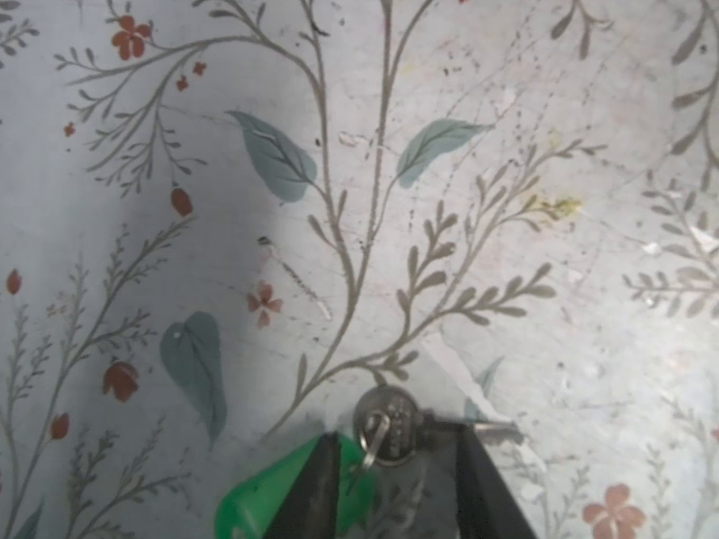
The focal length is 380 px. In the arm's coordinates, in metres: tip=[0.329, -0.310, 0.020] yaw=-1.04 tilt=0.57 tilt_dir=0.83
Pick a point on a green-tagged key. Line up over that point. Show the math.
Green-tagged key: pixel (248, 508)
Where the gripper would land: (395, 447)
Offset right in the picture ~ -0.036 m
Offset up in the picture ~ -0.012 m
Picture right, in the arm's axes = (cos(yaw), sin(yaw)) = (cos(-1.04), sin(-1.04)) = (0.506, -0.862)
Picture up, in the arm's axes = (-sin(yaw), cos(yaw)) = (0.862, 0.506)
Move = offset right * picture right + offset up * picture up = -0.036 * (0.506, -0.862) + (-0.012) * (0.862, 0.506) = (-0.029, 0.025) m
Target = tip + move = (0.329, -0.310) + (-0.029, 0.025) = (0.300, -0.285) m
Length of the move = sqrt((-0.029)**2 + 0.025**2) = 0.038 m
Lined up before the move (within 0.02 m)? 0.038 >= 0.02, so no
